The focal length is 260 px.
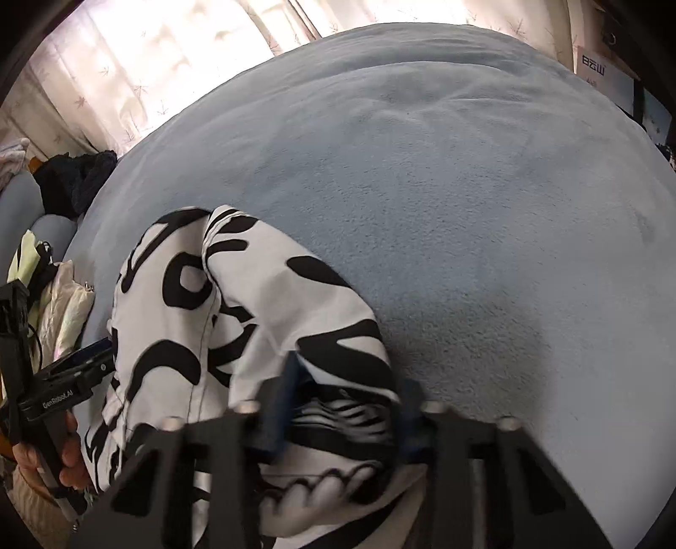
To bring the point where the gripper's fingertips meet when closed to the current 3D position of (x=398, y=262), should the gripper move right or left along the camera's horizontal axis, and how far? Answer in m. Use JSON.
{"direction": "right", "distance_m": 0.028}

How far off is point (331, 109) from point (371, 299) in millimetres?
211

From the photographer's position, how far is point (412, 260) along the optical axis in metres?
0.127

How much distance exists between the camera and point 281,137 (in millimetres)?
218

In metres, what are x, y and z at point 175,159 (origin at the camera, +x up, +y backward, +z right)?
(0.209, -0.313, -0.264)

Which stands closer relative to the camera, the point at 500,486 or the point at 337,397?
the point at 500,486

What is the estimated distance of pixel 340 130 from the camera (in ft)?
0.632

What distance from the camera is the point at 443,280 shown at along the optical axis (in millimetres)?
119

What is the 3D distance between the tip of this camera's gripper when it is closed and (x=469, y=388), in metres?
0.064

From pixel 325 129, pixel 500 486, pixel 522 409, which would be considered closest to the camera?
pixel 500 486

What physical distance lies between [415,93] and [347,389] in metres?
0.264

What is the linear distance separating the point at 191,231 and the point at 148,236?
42 millimetres

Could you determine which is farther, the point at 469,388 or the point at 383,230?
the point at 383,230

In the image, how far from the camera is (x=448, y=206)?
0.133 meters

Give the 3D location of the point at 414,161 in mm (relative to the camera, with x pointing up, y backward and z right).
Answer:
(87, -154, 50)

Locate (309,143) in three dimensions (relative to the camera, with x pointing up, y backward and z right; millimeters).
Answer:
(128, -197, -27)

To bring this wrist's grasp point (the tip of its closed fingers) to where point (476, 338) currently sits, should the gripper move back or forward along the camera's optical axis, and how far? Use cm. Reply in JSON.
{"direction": "back", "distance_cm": 2.6}

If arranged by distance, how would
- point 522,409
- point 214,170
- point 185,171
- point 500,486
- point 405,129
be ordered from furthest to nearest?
1. point 185,171
2. point 214,170
3. point 405,129
4. point 522,409
5. point 500,486

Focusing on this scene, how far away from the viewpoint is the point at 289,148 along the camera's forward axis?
20.3 cm

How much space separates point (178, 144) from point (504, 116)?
1.621 feet

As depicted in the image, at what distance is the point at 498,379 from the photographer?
0.093 metres

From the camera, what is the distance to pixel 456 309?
0.112 metres

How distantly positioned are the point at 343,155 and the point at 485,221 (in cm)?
11.3

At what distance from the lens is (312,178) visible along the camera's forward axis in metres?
0.174

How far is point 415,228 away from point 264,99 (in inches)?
13.32

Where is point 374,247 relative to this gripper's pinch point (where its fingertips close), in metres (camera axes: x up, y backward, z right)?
(0.060, -0.007, 0.017)

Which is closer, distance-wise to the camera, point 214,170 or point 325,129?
point 325,129
